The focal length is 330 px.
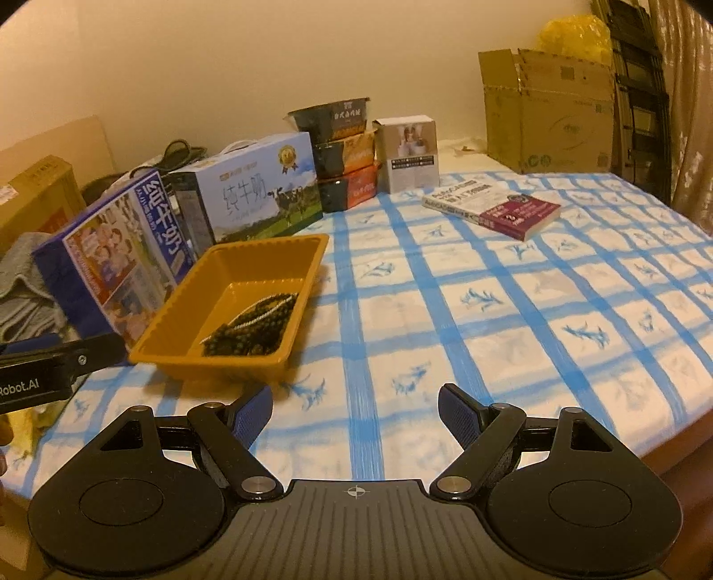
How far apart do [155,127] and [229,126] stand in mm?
358

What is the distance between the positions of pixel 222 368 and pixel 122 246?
0.274 metres

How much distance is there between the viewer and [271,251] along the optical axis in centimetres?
50.9

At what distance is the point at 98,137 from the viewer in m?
1.014

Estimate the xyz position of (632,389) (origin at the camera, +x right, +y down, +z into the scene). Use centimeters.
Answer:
(30.0, 8.7, 26.0)

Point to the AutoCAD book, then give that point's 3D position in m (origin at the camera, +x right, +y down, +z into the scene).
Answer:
(495, 208), at (0.282, -0.202, 0.610)

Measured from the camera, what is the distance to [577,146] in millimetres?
792

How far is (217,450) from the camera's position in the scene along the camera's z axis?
6.7 centimetres

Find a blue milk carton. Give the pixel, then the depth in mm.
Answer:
(112, 263), 383 mm

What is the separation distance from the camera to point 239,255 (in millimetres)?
514

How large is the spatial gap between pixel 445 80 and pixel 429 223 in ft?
3.102

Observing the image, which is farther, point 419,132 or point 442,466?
point 419,132

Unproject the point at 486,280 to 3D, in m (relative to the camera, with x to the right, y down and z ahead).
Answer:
(0.189, -0.040, 0.454)

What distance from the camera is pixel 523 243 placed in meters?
0.517

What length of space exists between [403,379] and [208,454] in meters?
0.283

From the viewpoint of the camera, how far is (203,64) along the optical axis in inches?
38.55

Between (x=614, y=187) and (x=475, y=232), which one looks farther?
(x=614, y=187)

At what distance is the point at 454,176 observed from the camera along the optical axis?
88.7 centimetres

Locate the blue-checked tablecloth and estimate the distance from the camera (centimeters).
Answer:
(513, 321), 37.8 centimeters
